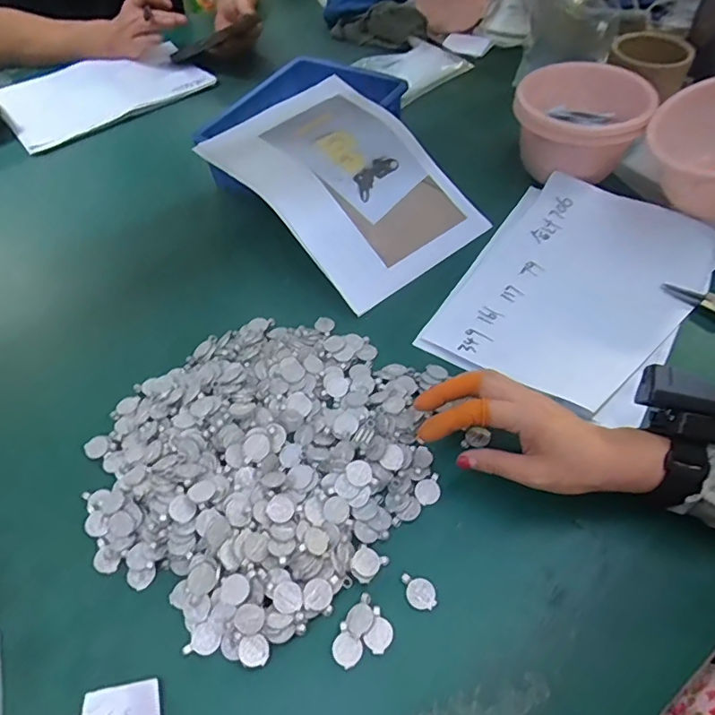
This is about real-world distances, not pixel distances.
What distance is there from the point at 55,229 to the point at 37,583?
19.00 inches

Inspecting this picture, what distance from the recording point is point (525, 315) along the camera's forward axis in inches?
20.84

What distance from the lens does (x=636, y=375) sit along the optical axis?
470 millimetres

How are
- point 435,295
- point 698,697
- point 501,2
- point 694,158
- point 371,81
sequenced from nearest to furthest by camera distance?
point 698,697, point 435,295, point 694,158, point 371,81, point 501,2

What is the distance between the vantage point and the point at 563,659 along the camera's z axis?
342mm

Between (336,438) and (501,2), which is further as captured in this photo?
(501,2)

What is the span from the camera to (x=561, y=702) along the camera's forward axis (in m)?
0.329

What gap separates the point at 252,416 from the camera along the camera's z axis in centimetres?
43.7

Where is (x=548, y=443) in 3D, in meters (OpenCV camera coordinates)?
(0.134, 0.061, 0.368)

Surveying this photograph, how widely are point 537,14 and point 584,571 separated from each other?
2.990 feet

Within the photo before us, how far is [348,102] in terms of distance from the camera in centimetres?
65.5

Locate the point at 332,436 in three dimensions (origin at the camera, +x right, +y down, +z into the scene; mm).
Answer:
(-21, 66, 439)

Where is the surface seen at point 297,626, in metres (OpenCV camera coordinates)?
(-0.040, 0.183, 0.355)

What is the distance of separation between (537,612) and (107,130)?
0.826 metres

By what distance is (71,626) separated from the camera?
1.216 ft

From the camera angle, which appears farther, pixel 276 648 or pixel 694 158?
pixel 694 158

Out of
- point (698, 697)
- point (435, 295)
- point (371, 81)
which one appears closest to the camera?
point (698, 697)

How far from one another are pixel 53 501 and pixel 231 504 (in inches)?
6.29

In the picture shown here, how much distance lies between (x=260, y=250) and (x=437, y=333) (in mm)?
244

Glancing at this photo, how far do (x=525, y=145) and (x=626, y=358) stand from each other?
1.006 ft

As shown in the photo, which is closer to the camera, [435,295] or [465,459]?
[465,459]

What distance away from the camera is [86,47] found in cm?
88.5

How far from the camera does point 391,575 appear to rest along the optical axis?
379 mm
